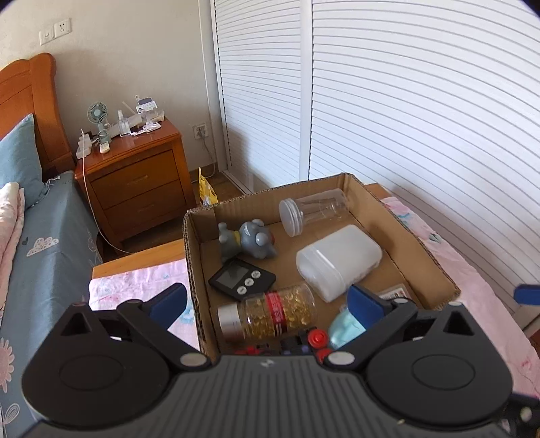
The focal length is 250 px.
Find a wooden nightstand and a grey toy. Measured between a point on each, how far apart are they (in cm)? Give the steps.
Wooden nightstand: at (139, 184), depth: about 94.5 cm
Grey toy: at (253, 239), depth: about 30.7 cm
Offset across the image: about 55.3 cm
Depth offset = 94.5 - 30.7 = 63.8 cm
Straight-line distance = sqrt(offset across the image^2 + depth offset^2) = sqrt(55.3^2 + 63.8^2) = 84.4 cm
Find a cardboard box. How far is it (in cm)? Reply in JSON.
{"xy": [407, 263], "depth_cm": 27.7}
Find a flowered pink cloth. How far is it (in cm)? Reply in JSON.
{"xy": [479, 298], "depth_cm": 25.4}
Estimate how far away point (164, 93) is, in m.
1.113
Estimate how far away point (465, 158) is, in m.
0.355
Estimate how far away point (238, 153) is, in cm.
135.4
